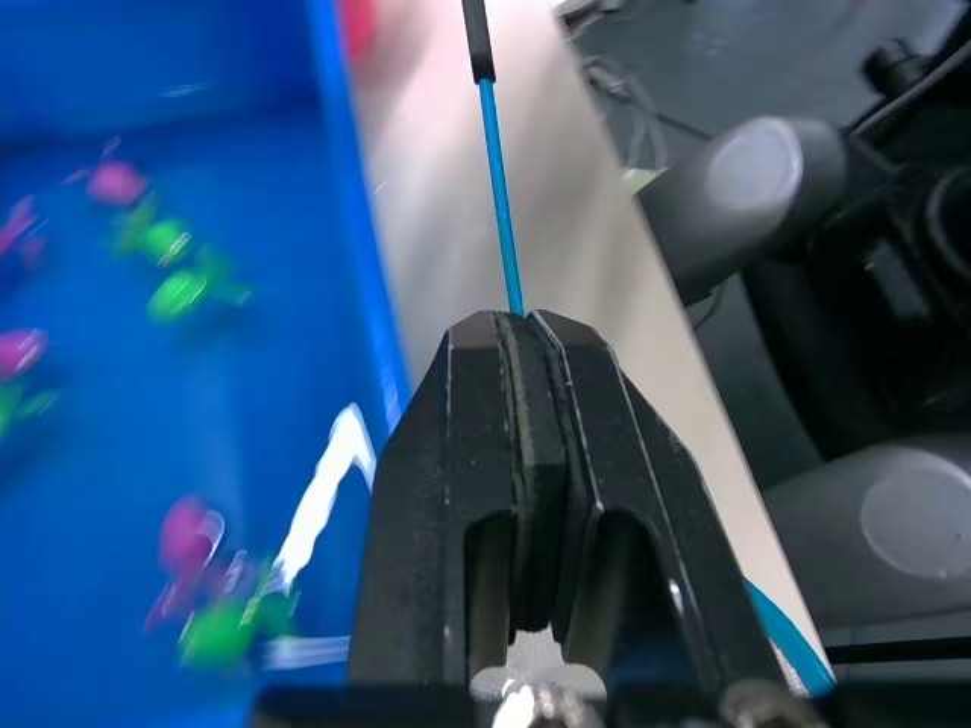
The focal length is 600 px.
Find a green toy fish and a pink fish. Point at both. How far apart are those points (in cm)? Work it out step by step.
Green toy fish: at (187, 287), depth ≈ 23.6 cm
Pink fish: at (21, 348), depth ≈ 22.4 cm
Offset across the image ≈ 6.2 cm
Depth offset = 23.6 - 22.4 = 1.2 cm
Straight-line distance = √(offset across the image² + depth offset²) = √(6.2² + 1.2²) = 6.3 cm
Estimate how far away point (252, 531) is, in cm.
19.4
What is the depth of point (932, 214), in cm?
35.2
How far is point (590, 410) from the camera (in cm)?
6.5
